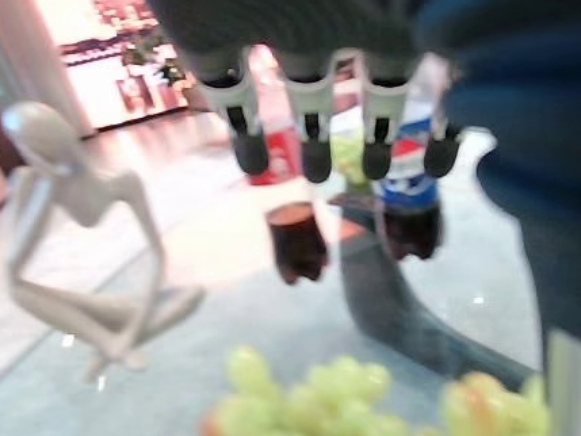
distance the spot at (151, 299) and the spot at (102, 171)
I need it in millimeters. A rough figure will do.
about 114 mm
Give the depth of the spot at (547, 325) relative to the camera. I need it in millimeters. A rough figure will do.
about 58 mm
what is distance of the spot at (25, 201) to the camera
I need it in millimeters. A rough figure will do.
about 337 mm
What is the range offset of the spot at (151, 299) behind the spot at (184, 25)? I need it in millimeters. A rough figure will do.
about 295 mm
Is it more than 100 mm from the camera to the spot at (243, 161)?
yep
what is distance of the spot at (102, 171) to the camera
I need it in millimeters. A rough figure will do.
about 373 mm
is the spot at (260, 35) closer than 60 mm to the camera
nope
